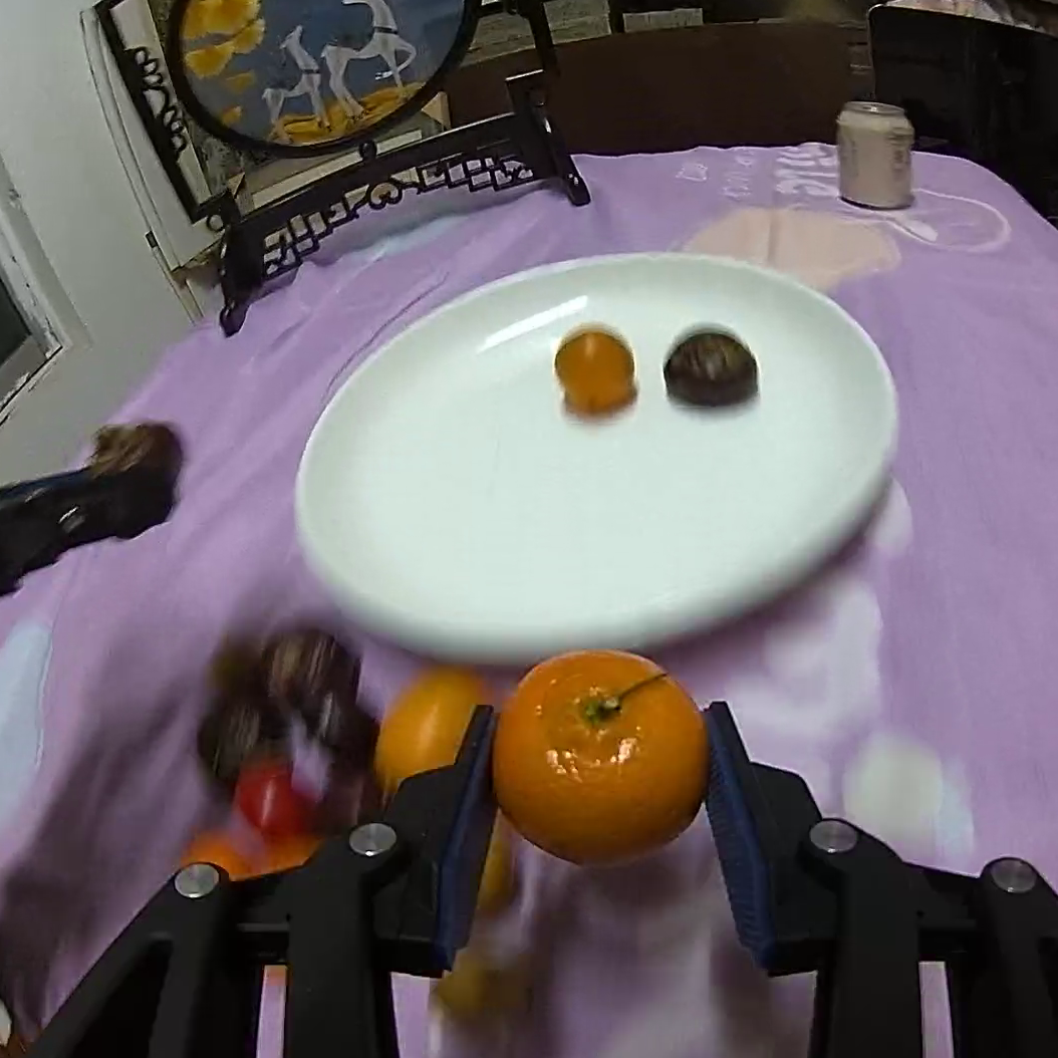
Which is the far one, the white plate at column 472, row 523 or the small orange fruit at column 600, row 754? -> white plate
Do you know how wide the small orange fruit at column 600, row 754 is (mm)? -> 37
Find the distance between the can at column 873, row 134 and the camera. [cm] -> 36.8
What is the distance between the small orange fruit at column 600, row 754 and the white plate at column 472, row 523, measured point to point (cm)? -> 16.6
